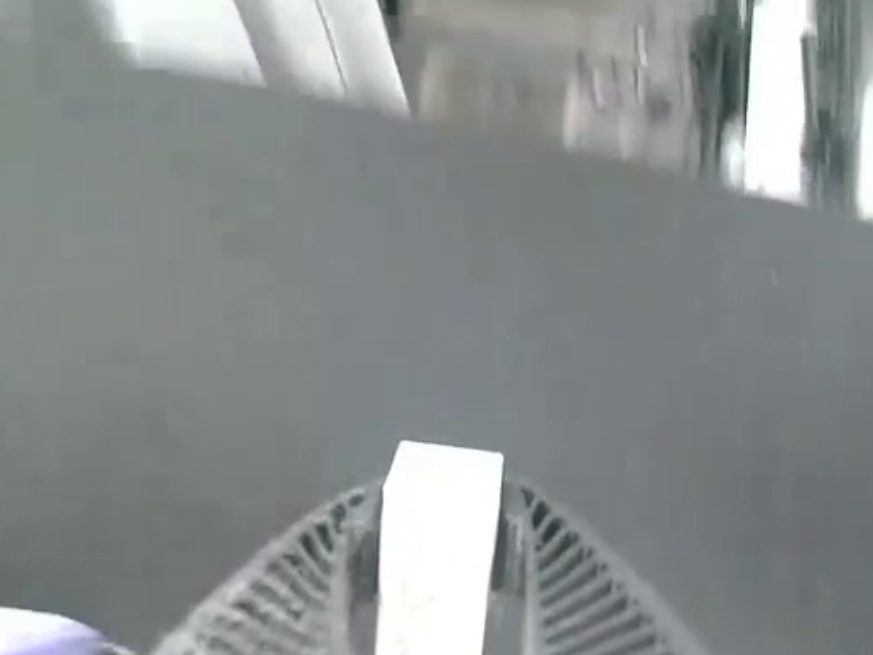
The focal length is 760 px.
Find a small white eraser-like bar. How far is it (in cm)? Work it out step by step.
Pixel: (417, 654)
Edge pixels: (379, 618), (484, 627)
Size in pixels = sqrt((484 - 379)**2 + (627 - 618)**2) = 105 px
Real size ~ 1.6 cm
Distance from the camera = focal length * real size / size in pixels = 760 * 1.6 / 105 = 11.6 cm
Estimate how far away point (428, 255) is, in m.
0.32
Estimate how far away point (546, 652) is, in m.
0.09
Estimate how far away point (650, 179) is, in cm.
33.8
